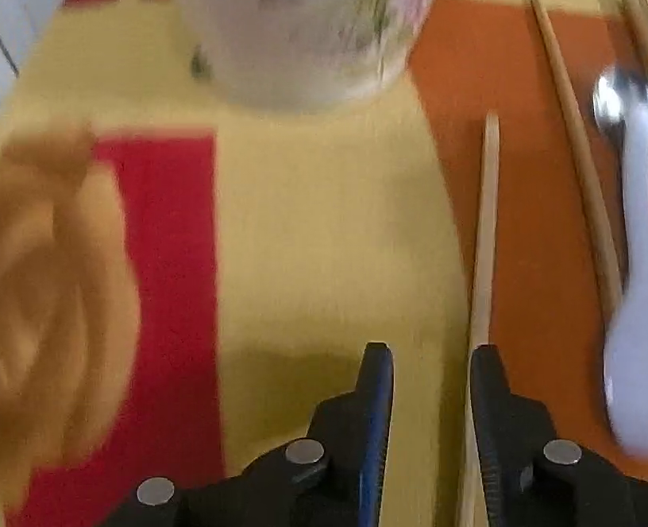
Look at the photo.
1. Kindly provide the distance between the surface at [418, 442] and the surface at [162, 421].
roughly 8 cm
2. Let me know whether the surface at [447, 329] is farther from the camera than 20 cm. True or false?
false
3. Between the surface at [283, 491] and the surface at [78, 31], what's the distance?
Straight line: 23 cm.
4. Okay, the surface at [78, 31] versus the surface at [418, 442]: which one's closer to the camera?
Should be the surface at [418, 442].
